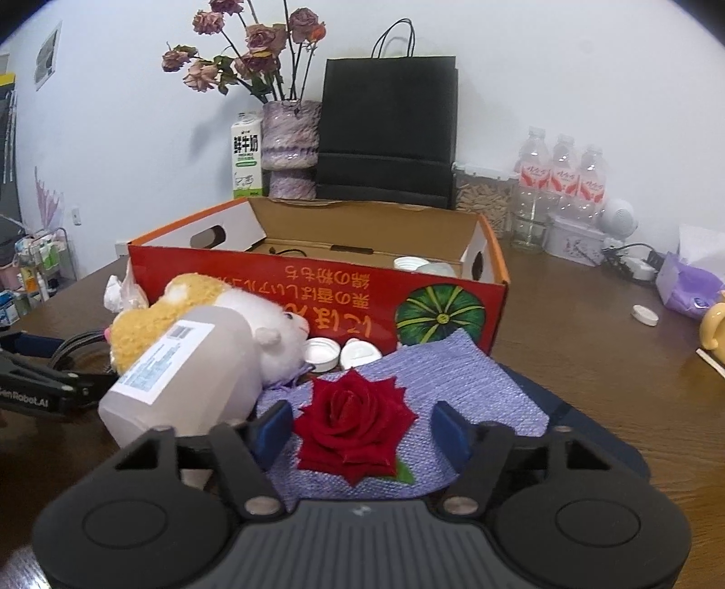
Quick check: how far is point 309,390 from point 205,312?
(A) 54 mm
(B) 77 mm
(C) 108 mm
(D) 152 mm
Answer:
B
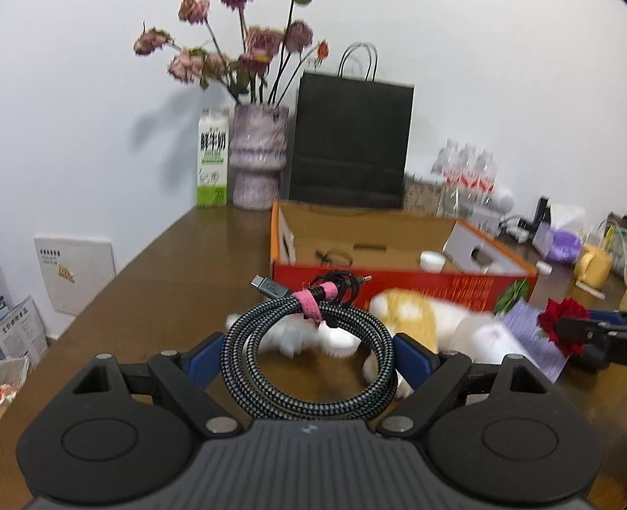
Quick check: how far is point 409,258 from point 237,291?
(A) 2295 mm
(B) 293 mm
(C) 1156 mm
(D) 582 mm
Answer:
B
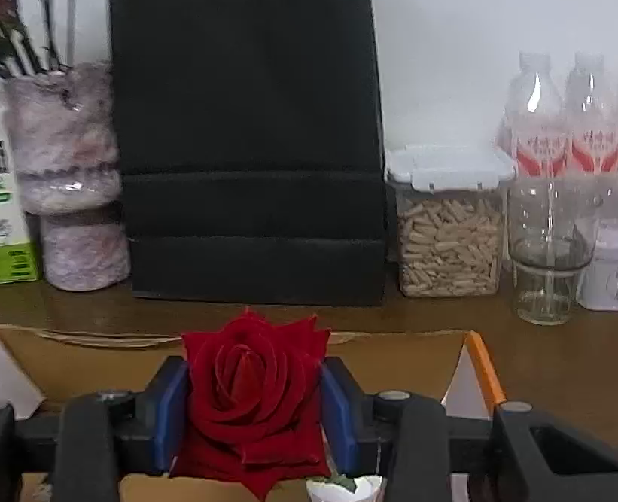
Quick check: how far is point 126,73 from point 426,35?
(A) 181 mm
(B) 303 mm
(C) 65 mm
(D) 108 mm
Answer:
B
